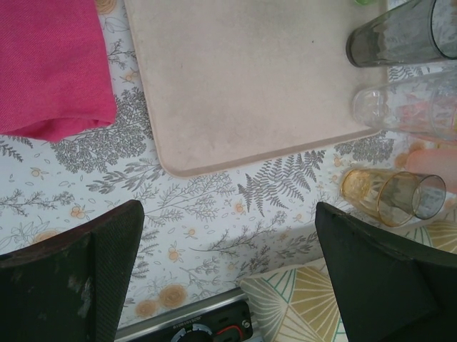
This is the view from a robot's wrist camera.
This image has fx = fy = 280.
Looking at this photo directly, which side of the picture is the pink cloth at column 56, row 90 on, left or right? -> left
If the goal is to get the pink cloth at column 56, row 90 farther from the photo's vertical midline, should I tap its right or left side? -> right
